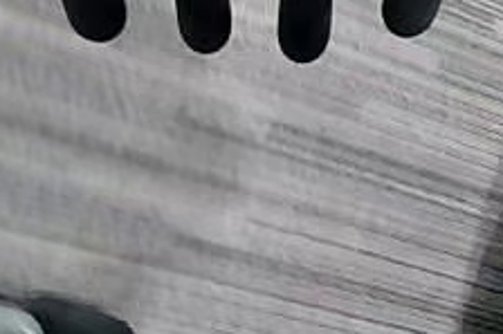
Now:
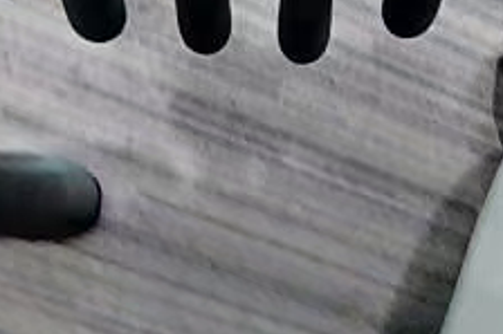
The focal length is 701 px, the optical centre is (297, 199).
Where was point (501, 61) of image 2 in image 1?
out of view
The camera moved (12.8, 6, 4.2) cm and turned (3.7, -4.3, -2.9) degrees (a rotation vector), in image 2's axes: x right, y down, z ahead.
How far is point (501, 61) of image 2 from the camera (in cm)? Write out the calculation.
Same point in image 1: out of view, so can't triangulate
Depth by eye ≈ 64.7 cm
